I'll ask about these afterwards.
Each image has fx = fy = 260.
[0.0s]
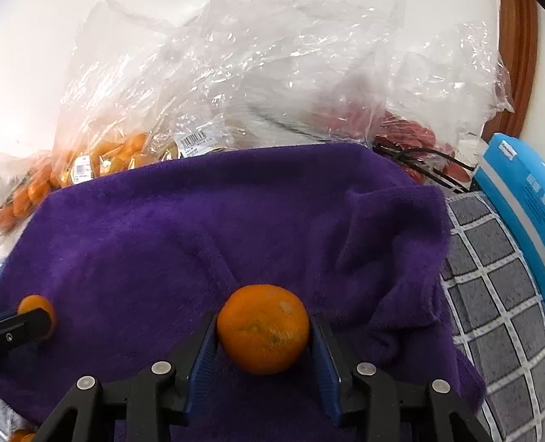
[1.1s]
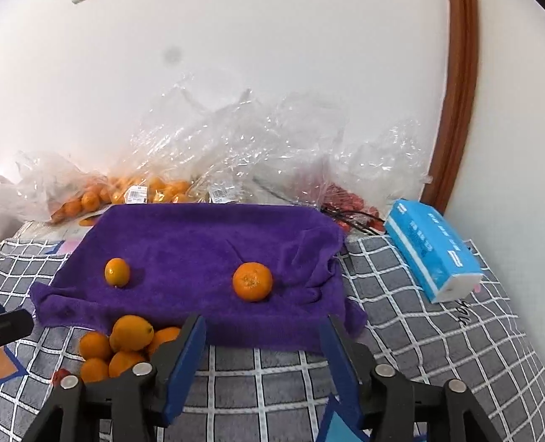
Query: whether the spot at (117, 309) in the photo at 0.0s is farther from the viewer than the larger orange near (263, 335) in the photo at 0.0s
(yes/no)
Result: Yes.
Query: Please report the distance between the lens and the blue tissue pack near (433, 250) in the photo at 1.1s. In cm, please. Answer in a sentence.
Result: Seen from the camera, the blue tissue pack near (433, 250) in the photo at 1.1s lies at a depth of 27.7 centimeters.
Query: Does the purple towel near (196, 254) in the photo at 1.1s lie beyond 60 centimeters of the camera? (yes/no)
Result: No.
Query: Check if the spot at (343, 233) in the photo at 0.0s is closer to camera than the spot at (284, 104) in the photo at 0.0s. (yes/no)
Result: Yes.
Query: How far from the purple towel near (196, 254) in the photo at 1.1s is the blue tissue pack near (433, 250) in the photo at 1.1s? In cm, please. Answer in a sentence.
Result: Measured point to point, the blue tissue pack near (433, 250) in the photo at 1.1s and the purple towel near (196, 254) in the photo at 1.1s are 30.4 centimeters apart.
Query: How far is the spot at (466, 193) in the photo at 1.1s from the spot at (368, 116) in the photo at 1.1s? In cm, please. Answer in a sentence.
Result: The straight-line distance between the spot at (466, 193) in the photo at 1.1s and the spot at (368, 116) in the photo at 1.1s is 28.1 centimeters.
